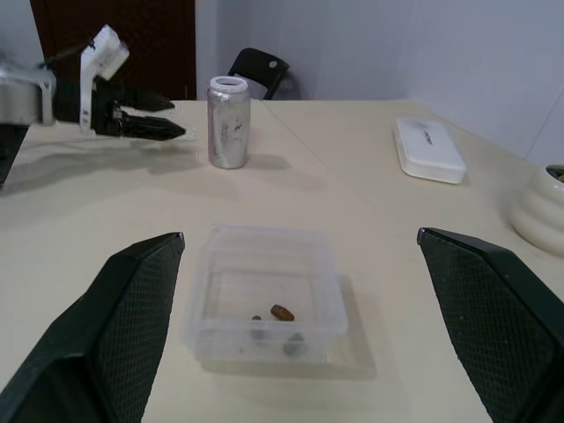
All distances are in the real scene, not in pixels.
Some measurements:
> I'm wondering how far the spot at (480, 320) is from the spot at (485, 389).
1.4 centimeters
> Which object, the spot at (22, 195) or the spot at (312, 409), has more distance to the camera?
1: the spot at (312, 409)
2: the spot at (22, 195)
2
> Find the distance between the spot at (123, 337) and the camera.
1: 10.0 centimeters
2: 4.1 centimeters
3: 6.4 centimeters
3
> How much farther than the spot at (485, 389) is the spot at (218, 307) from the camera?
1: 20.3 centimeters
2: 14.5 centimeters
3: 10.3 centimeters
1
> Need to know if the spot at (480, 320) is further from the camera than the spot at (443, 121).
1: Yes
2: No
2
